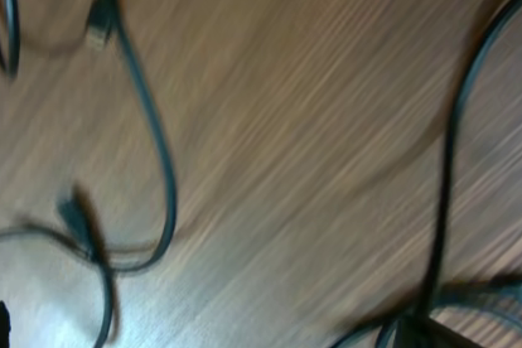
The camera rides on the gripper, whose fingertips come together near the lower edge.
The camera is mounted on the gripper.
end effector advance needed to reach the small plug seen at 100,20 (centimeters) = 20.0
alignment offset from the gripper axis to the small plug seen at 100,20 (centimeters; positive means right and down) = [-6.7, -5.8]
